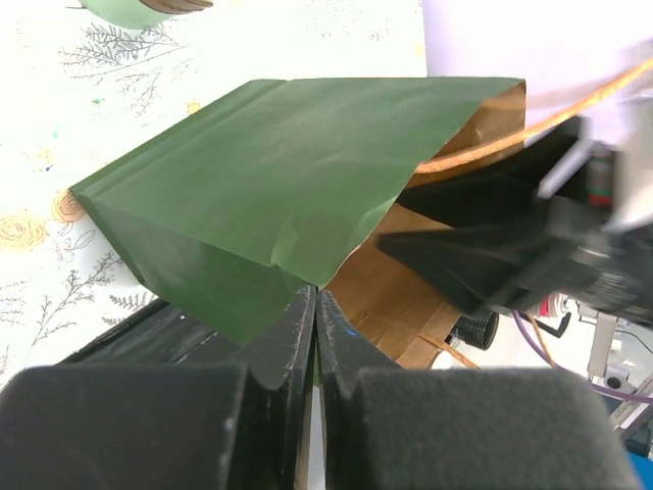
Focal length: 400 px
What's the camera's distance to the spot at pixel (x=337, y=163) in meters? 0.196
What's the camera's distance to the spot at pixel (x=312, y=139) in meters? 0.229
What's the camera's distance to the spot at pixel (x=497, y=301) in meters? 0.238
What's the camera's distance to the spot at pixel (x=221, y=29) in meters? 0.386
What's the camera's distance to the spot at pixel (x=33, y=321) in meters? 0.313
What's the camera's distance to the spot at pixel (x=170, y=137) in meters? 0.335
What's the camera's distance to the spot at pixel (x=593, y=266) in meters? 0.190
